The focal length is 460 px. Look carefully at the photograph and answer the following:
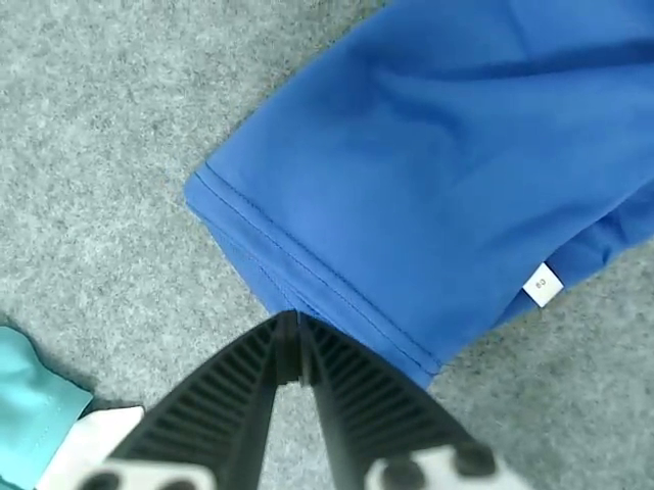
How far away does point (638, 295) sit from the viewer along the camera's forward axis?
221 millimetres

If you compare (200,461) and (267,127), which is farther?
(267,127)

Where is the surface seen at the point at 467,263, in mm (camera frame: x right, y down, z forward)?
(66, 8, 217)

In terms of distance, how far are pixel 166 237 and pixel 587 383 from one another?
0.221 meters

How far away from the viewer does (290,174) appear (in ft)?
0.706

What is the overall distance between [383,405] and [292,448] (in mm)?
170

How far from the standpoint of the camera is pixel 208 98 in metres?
0.215

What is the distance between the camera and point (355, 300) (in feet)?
0.734

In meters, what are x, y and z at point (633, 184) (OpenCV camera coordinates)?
(0.136, -0.027, 0.204)

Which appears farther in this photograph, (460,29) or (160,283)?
(160,283)

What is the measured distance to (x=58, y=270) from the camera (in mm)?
234

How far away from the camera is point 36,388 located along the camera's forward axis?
0.228 m

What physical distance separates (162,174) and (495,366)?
188 mm

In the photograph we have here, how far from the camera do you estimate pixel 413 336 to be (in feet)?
0.735

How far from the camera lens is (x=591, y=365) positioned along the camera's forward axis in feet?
0.751

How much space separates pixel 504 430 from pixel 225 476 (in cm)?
19.8

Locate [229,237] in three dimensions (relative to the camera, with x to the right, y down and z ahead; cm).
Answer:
(-4.7, -0.4, 22.3)

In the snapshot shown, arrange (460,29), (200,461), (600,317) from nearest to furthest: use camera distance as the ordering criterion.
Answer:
1. (200,461)
2. (460,29)
3. (600,317)

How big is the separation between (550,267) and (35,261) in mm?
252

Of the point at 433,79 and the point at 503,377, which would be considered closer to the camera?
the point at 433,79

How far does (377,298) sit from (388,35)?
119 mm

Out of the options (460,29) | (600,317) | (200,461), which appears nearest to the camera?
(200,461)

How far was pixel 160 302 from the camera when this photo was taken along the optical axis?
0.233 m
